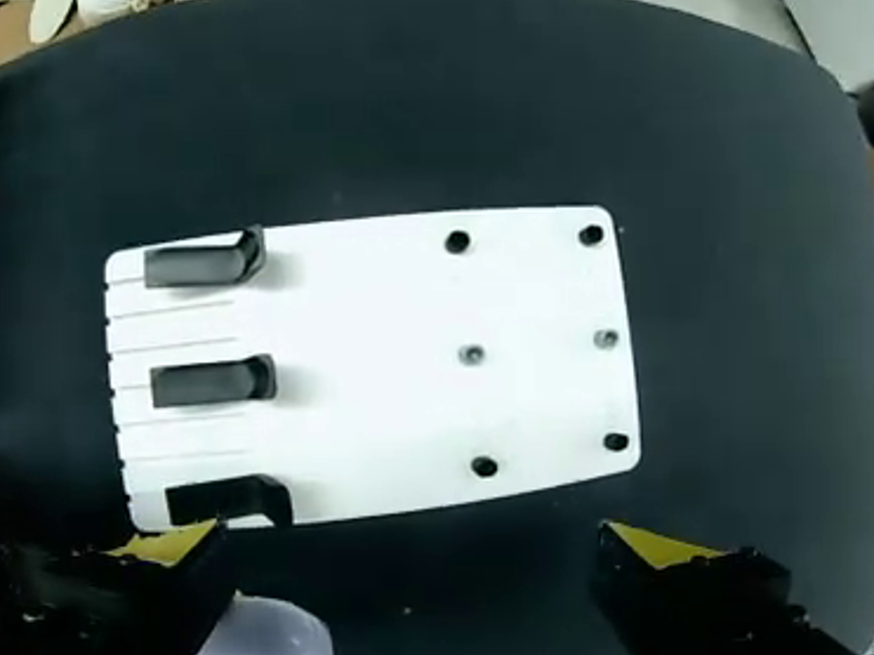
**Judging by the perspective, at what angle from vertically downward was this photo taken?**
roughly 10°

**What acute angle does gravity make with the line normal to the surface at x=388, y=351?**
roughly 0°

